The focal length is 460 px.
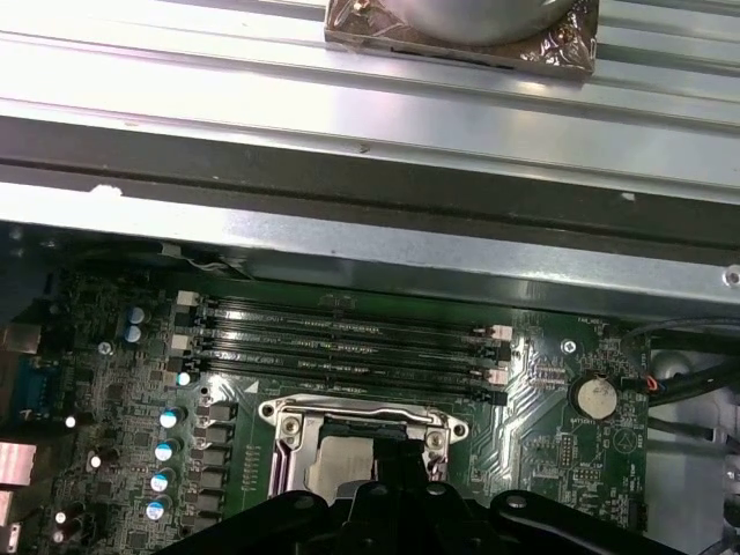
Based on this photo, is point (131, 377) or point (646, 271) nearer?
point (646, 271)

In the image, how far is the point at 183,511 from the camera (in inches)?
8.48

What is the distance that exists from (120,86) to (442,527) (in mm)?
282

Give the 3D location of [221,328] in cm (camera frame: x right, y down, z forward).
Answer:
(-7.1, 2.2, 22.2)

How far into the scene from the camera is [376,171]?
0.269ft

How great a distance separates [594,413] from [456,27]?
0.217 metres

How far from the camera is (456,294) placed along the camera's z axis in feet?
0.698

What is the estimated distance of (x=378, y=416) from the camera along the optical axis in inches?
8.70

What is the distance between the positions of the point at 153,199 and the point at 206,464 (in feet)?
0.556

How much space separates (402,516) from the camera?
0.118m

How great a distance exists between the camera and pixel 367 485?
11.8 cm

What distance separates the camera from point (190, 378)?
21.6cm

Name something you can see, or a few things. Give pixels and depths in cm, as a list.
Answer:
- cpu [341,466]: 21.3 cm

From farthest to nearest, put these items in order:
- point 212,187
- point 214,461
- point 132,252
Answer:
point 214,461 > point 132,252 > point 212,187

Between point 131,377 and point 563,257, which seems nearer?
point 563,257

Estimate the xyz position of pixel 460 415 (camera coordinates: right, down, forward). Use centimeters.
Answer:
(4.6, 6.6, 22.6)

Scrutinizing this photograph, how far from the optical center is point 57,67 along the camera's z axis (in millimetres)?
261

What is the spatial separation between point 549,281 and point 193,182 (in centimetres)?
6.6
